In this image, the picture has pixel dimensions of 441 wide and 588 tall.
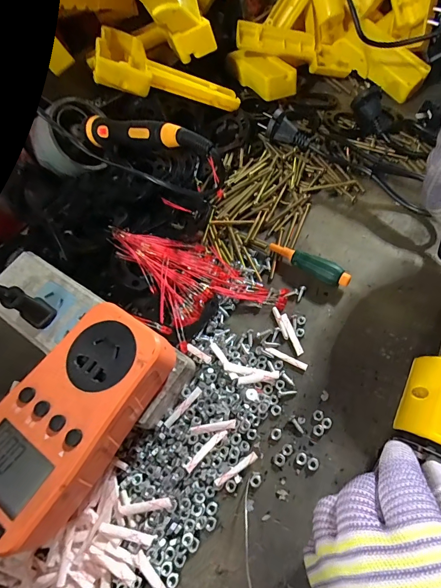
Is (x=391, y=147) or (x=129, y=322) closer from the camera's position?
(x=129, y=322)

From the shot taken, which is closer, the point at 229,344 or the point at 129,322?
the point at 129,322

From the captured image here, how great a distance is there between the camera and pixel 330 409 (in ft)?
0.773

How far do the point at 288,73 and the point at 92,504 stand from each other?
437 mm

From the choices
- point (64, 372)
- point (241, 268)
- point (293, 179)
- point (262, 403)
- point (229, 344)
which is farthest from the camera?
point (293, 179)

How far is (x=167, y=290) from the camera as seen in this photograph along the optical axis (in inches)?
11.23

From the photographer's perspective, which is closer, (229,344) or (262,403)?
(262,403)

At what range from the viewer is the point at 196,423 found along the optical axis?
240mm

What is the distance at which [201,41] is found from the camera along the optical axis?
13.85 inches

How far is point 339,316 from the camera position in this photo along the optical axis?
0.885 feet

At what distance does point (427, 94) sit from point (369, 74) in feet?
0.271

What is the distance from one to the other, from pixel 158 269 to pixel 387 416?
8.10 inches

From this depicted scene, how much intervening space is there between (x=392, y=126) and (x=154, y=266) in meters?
0.301

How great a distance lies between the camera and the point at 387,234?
0.296 meters

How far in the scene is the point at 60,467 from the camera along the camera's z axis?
192 mm

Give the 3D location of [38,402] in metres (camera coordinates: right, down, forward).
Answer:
(-0.099, 0.061, 0.208)

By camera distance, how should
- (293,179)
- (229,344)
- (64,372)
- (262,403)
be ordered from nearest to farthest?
1. (64,372)
2. (262,403)
3. (229,344)
4. (293,179)

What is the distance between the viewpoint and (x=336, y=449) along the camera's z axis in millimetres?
224

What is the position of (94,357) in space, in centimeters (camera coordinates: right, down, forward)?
(-7.2, 3.7, 21.5)

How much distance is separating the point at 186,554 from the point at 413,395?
0.166 metres

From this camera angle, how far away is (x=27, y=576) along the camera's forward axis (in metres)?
0.220

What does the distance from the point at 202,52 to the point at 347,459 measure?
1.327ft

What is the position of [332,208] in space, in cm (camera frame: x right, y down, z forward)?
(11.4, -8.5, 32.5)
